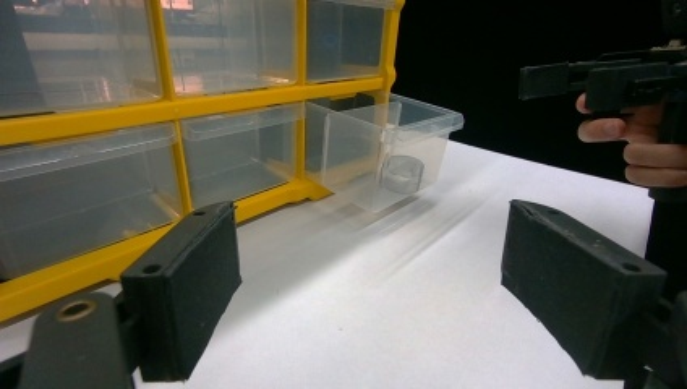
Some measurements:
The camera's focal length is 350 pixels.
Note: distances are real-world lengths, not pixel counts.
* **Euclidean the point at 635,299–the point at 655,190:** 11.1 inches
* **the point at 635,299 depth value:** 2.6 inches
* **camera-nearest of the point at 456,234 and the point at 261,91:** the point at 261,91
